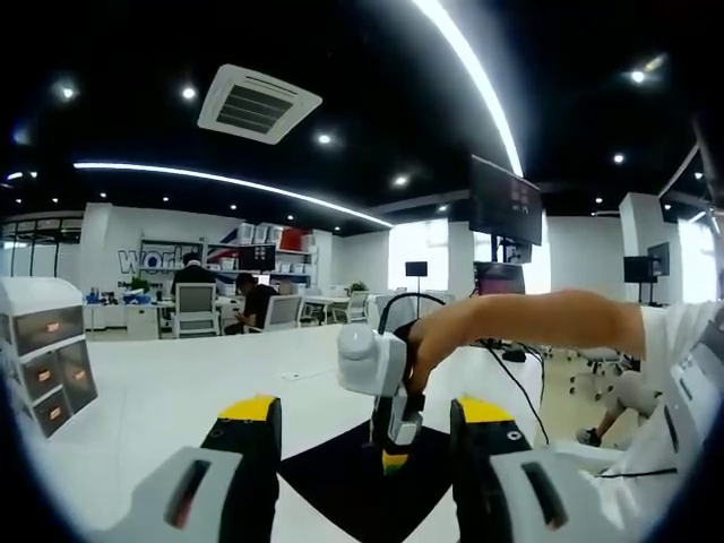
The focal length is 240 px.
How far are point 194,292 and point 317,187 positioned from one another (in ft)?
10.187

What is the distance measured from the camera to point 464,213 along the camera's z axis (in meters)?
4.937

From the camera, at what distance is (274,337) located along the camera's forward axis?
3.412 ft

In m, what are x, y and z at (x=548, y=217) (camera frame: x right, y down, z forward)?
(3.553, -1.354, 3.506)

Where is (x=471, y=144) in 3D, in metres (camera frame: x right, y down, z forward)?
(1.379, -1.876, 2.498)

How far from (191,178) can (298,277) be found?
11.680ft

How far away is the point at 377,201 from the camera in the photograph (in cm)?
497.1

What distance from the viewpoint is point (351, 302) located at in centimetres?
397.1

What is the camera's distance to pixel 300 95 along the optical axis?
1.362 m

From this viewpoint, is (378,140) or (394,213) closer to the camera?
(378,140)

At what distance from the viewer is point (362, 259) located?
21.330 ft

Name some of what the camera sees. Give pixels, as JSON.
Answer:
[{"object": "cable", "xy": [523, 390]}]

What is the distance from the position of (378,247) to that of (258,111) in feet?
16.384

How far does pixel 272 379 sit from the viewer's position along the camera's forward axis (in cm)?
57.0

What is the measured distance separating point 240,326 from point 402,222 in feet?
16.532

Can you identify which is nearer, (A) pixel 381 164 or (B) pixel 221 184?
(A) pixel 381 164

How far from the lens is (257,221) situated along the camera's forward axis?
5346mm

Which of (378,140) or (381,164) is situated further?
(381,164)
